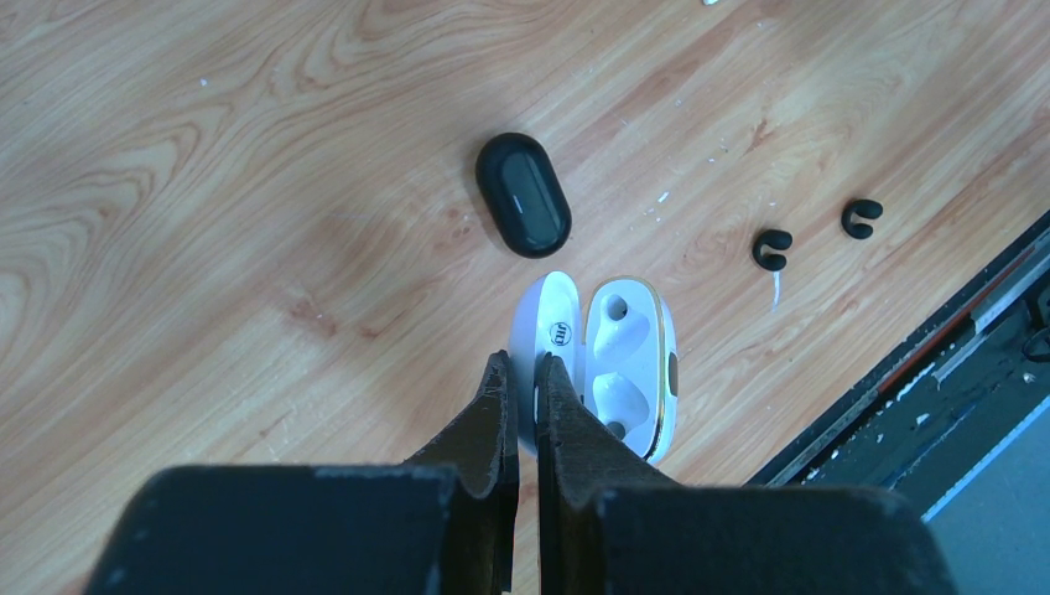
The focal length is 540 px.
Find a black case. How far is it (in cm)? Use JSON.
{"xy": [524, 195], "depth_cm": 27.2}
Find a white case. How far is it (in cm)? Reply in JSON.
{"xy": [628, 362], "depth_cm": 14.8}
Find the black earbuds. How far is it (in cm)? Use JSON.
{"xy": [773, 242], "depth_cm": 33.8}
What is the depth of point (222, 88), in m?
0.245
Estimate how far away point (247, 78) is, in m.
0.247
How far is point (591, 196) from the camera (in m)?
0.307
